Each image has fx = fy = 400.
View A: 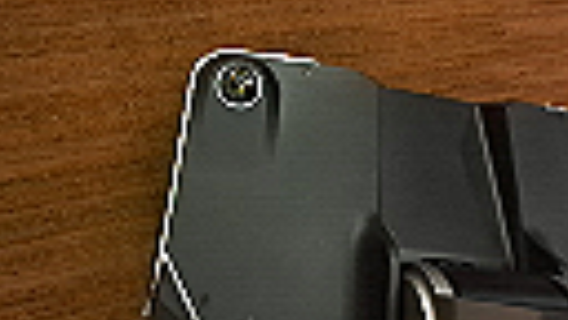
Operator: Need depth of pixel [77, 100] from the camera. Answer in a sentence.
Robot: It's roughly 70.8 cm from the lens.
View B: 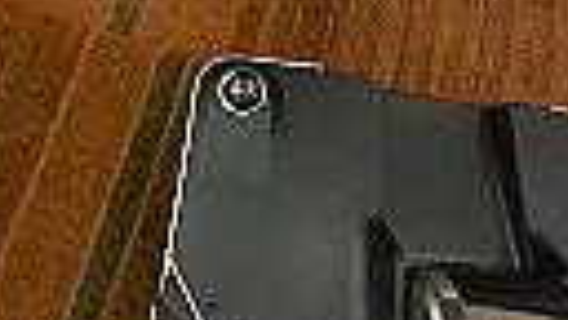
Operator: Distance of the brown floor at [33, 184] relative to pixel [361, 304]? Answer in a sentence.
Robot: I'd say 56.3 cm.
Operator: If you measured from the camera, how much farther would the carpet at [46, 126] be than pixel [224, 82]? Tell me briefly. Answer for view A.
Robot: Roughly 24.1 cm.
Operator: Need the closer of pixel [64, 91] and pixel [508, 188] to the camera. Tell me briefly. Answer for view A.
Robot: Closer: pixel [508, 188]
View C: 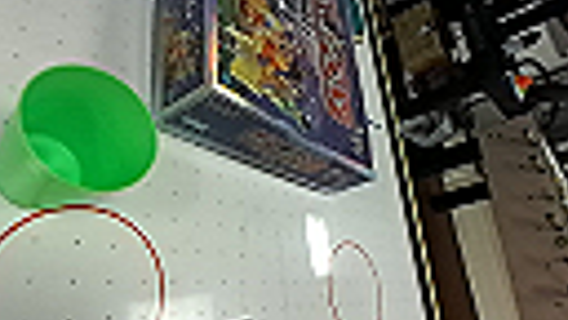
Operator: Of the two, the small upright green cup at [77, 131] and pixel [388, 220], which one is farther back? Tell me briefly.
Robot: Farther: pixel [388, 220]
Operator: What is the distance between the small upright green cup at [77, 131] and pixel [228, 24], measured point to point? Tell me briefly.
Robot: Just about 15.4 cm.
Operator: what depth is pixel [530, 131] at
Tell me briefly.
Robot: 188.7 cm from the camera.
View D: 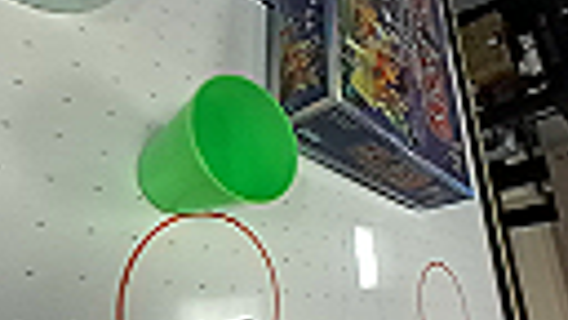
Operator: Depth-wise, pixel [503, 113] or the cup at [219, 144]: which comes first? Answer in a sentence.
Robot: The cup at [219, 144] is closer to the camera.
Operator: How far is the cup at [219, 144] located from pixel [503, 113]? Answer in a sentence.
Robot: It comes to 181.1 cm.
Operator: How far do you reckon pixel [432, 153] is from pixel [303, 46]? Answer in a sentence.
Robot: I'd say 17.7 cm.
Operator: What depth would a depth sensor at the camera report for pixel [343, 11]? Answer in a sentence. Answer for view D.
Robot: I'd estimate 36.1 cm.
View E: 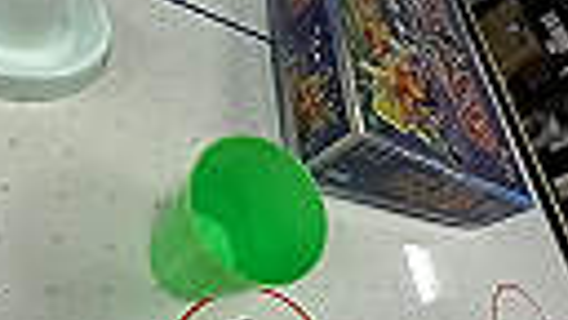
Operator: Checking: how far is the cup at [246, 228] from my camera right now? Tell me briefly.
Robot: Looks like 25.7 cm.
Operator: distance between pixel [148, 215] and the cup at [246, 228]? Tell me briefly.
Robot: Around 5.9 cm.
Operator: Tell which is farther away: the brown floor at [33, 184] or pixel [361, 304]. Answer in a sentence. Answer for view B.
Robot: The brown floor at [33, 184] is the more distant one.
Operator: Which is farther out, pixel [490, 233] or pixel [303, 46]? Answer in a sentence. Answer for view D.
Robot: That would be pixel [490, 233].
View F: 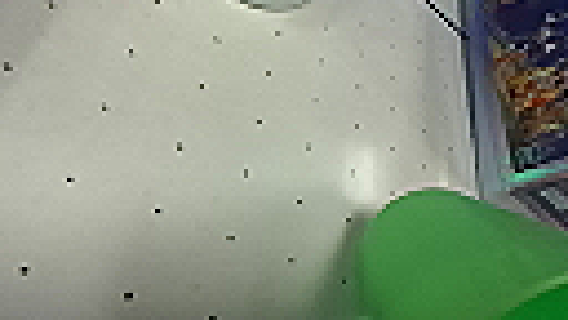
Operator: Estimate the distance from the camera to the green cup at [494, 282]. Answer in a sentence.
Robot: It's 8.7 cm away.
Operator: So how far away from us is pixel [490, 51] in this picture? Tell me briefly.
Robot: Close to 28.0 cm.
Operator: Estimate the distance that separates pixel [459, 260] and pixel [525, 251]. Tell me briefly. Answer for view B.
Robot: Straight line: 8.5 cm.
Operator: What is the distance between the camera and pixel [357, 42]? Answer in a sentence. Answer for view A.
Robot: It's 81.6 cm away.
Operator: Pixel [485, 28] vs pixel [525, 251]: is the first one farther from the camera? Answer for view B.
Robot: Yep
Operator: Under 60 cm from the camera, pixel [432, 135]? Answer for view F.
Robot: Yep
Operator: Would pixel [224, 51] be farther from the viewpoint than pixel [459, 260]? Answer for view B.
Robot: Yep
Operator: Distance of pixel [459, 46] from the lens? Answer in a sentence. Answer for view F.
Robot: The depth is 31.0 cm.
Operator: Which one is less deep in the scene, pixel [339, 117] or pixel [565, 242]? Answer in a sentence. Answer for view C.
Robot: That would be pixel [339, 117].
